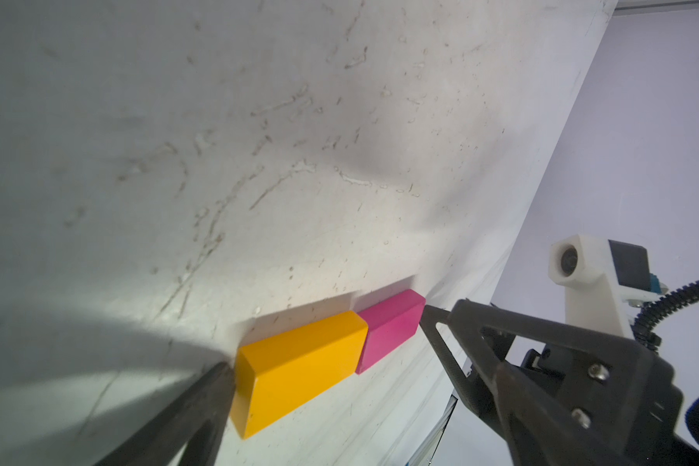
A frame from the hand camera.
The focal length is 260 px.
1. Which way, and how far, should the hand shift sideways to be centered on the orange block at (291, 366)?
2.9 cm left, more or less.
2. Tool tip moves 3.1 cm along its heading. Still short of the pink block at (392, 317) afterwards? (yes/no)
yes
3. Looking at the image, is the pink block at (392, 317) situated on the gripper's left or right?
Right, judging by the image.
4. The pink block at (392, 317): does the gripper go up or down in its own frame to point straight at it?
It's down in the gripper's frame.
